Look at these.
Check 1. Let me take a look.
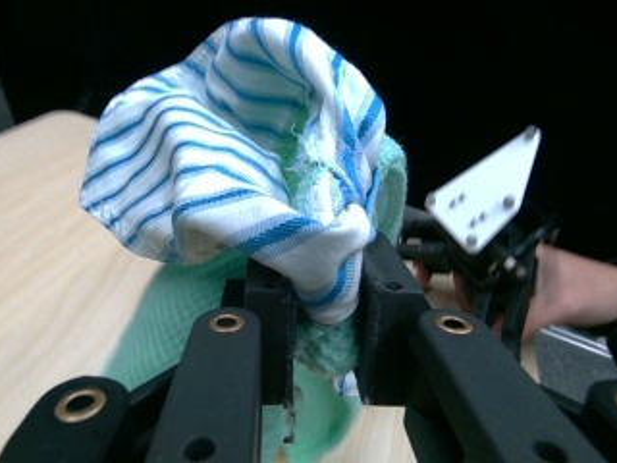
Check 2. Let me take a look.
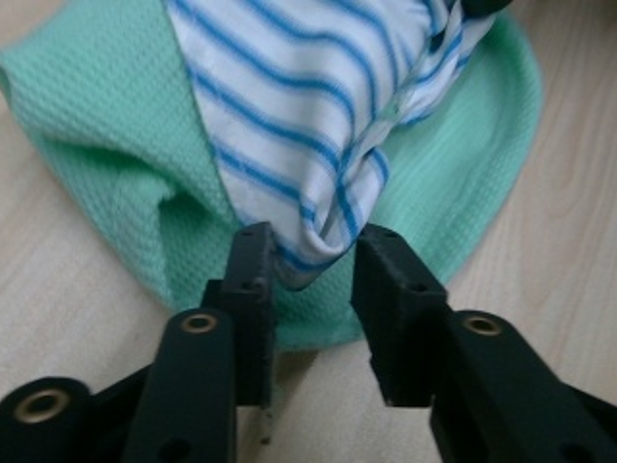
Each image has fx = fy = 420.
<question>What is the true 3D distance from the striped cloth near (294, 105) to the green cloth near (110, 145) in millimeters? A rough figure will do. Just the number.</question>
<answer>42</answer>
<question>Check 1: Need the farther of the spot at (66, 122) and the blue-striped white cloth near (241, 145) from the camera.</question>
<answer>spot at (66, 122)</answer>
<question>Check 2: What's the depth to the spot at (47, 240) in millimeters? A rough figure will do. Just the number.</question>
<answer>113</answer>
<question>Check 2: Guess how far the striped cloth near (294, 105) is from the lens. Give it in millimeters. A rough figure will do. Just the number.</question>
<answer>98</answer>
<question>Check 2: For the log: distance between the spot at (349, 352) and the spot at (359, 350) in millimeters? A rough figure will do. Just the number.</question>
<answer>3</answer>
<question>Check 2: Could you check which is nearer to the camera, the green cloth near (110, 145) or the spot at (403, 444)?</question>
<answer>green cloth near (110, 145)</answer>
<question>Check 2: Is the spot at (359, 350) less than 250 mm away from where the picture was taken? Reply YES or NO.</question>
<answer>YES.</answer>
